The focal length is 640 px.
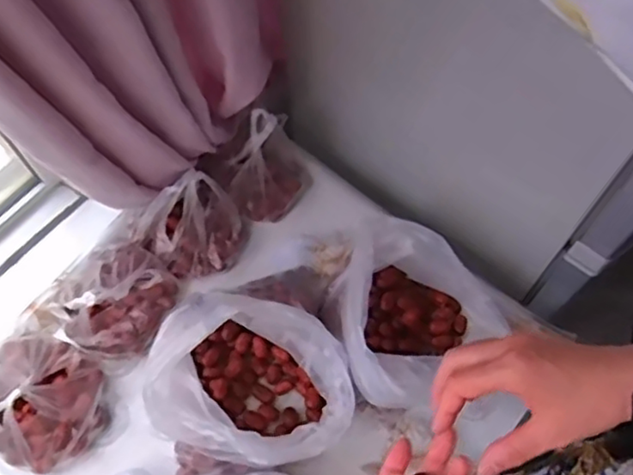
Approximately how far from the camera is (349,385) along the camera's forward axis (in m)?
0.750

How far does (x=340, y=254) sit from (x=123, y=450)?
1.276 feet

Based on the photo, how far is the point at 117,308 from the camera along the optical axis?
86.4 cm

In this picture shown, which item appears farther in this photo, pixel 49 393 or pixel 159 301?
pixel 159 301

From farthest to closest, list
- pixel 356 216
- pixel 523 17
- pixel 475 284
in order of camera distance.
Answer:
pixel 356 216 → pixel 475 284 → pixel 523 17

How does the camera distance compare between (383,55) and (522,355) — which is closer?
(522,355)

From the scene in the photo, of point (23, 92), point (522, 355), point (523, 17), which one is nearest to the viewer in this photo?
point (522, 355)

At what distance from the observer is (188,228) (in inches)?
33.64

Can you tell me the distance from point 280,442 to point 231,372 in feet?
0.477

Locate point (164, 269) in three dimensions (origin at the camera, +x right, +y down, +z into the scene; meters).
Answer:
(-0.205, 0.043, 0.869)

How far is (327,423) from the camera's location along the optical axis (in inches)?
28.97

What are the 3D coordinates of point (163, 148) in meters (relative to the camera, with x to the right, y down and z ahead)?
(-0.187, -0.109, 0.795)

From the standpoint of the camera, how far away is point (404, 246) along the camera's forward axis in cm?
80.8

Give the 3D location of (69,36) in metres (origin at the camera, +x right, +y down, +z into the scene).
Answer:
(-0.219, -0.178, 0.580)

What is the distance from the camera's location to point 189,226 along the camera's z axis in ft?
2.801

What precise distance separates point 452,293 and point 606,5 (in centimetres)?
45.0

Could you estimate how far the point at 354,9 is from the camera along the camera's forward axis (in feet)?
2.681

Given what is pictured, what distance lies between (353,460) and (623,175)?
0.463 m

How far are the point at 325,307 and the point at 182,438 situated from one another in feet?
0.798

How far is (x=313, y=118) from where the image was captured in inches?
41.61

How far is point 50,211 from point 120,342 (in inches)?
9.90

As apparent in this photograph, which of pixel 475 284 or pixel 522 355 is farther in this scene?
pixel 475 284

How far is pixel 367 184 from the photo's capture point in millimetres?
1091
